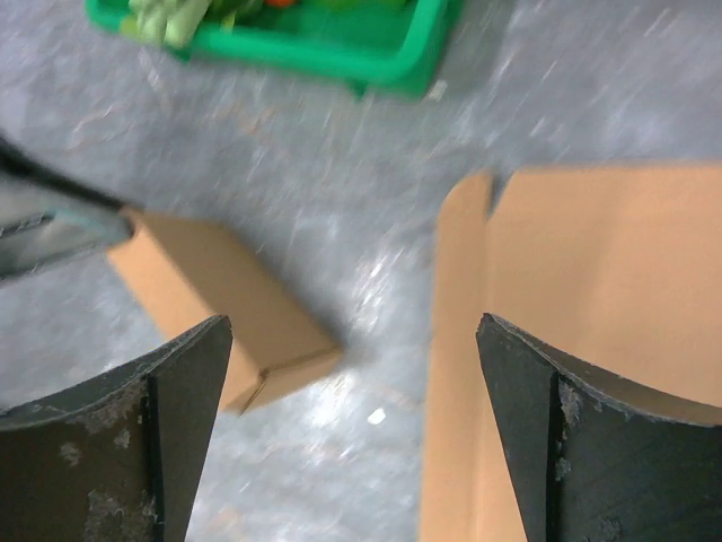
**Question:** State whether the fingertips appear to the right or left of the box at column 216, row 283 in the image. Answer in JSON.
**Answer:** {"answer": "right"}

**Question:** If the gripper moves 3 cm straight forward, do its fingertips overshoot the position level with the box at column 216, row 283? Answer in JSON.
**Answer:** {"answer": false}

